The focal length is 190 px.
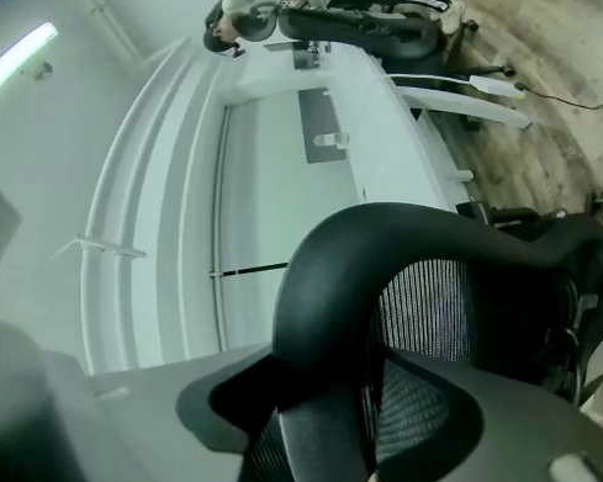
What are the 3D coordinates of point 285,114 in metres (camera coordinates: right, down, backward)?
(-0.173, -1.161, -1.560)

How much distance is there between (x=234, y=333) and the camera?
111.7 cm

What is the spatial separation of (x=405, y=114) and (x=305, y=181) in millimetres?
996

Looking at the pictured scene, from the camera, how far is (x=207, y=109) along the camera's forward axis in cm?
151.1

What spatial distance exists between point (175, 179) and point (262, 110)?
3.405 feet

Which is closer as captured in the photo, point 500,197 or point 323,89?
point 500,197

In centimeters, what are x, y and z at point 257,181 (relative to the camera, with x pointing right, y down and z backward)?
(-33.8, -44.5, -139.0)

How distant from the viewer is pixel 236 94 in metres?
1.62

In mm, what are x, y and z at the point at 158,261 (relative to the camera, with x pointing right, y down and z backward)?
(-873, 112, -1013)

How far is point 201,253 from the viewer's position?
1216 mm

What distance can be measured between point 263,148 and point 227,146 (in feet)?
1.20

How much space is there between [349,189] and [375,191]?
62.2 centimetres

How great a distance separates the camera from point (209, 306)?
44.99 inches

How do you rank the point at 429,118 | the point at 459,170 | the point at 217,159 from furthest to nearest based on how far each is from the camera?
the point at 217,159 > the point at 429,118 > the point at 459,170

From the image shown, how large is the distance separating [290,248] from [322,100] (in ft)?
3.52

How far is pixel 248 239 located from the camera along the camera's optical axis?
1.27 metres

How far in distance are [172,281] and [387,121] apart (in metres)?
1.33

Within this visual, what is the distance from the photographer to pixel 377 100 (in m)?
0.43

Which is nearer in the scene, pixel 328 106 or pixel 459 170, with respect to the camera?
pixel 459 170

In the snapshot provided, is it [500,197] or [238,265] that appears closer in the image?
[500,197]

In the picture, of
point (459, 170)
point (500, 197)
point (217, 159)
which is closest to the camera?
point (500, 197)

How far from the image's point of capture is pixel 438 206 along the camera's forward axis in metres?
0.28

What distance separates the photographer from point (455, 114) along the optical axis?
2.667 ft
